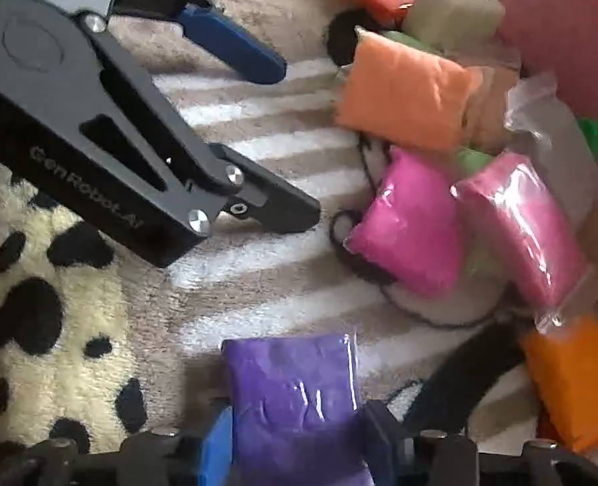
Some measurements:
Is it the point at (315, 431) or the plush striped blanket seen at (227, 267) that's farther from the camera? plush striped blanket seen at (227, 267)
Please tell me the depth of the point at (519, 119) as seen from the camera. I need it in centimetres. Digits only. 17.4
